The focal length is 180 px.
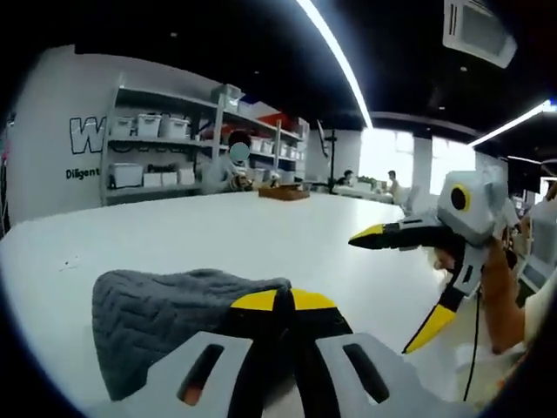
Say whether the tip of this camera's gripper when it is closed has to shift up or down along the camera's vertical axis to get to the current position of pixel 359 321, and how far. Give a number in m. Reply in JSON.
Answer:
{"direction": "down", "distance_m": 0.103}

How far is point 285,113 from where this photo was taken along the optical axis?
14.847 feet

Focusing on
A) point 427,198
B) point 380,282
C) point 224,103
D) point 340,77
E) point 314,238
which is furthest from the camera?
point 427,198

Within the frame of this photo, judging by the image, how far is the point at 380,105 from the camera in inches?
144.94

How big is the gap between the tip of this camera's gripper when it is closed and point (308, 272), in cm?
23.0

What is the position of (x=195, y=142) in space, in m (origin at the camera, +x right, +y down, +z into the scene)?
(-1.104, -0.846, 2.067)

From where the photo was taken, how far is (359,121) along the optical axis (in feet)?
15.904

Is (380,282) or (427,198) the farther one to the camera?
(427,198)

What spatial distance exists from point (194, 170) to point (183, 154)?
328mm

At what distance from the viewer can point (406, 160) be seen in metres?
4.529

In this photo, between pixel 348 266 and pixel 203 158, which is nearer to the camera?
pixel 348 266

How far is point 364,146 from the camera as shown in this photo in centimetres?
514.8

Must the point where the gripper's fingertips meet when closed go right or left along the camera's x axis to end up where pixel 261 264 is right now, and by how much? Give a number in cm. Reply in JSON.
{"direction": "left", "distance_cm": 3.8}

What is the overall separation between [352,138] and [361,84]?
2451 mm

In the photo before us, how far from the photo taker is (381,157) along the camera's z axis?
16.118 feet

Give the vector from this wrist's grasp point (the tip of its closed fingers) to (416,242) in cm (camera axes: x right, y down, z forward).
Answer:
(17.1, -0.8, 6.0)

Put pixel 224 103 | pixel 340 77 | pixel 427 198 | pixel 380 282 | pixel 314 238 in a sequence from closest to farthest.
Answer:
1. pixel 380 282
2. pixel 314 238
3. pixel 224 103
4. pixel 340 77
5. pixel 427 198

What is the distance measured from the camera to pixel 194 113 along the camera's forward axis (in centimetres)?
244.1

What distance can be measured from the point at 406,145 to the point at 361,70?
3151 mm

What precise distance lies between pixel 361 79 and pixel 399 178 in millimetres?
3209

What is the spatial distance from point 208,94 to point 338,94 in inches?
108.40

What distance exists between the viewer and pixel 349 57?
2.136 m

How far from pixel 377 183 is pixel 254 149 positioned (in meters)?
2.406

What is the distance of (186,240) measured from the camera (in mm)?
416

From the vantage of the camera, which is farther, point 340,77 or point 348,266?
point 340,77

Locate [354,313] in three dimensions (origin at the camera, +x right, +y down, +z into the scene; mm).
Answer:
(104, 149, 219)

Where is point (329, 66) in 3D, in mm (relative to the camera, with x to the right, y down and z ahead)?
(822, -2453, 2417)
